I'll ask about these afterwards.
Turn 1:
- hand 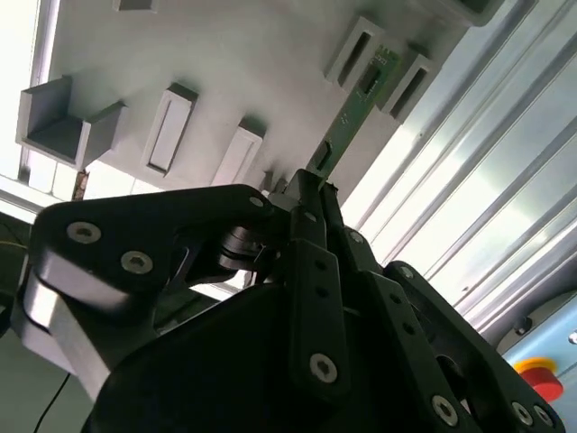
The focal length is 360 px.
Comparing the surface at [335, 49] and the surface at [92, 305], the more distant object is the surface at [335, 49].
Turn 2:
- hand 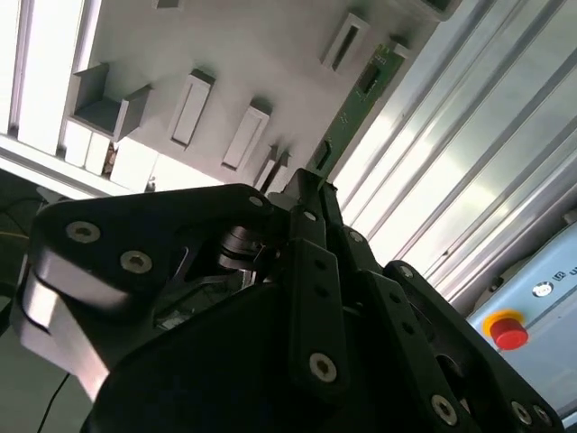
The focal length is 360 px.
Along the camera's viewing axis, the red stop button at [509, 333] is 12.5 in out.
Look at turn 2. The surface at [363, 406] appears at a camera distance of 2.7 in.
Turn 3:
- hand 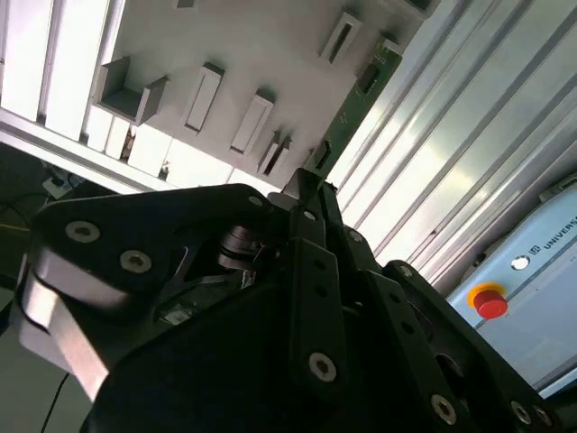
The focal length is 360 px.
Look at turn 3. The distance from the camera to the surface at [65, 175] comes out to 48.8 in.
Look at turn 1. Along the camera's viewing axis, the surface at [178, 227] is 3.4 in out.
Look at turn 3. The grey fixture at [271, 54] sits 11.3 in from the camera.
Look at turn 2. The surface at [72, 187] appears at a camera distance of 12.8 in.
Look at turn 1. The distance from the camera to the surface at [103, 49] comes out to 8.2 in.
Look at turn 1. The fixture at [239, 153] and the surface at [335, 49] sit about 3.4 in from each other.
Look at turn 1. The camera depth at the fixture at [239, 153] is 9.1 in.
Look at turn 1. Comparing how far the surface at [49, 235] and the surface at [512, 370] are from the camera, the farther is the surface at [512, 370].
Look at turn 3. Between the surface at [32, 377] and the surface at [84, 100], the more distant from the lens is the surface at [32, 377].
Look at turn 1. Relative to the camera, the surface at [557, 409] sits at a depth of 13.0 in.
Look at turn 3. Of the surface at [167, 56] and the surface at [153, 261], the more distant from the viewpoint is the surface at [167, 56].
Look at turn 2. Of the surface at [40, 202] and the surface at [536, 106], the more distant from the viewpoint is the surface at [40, 202].
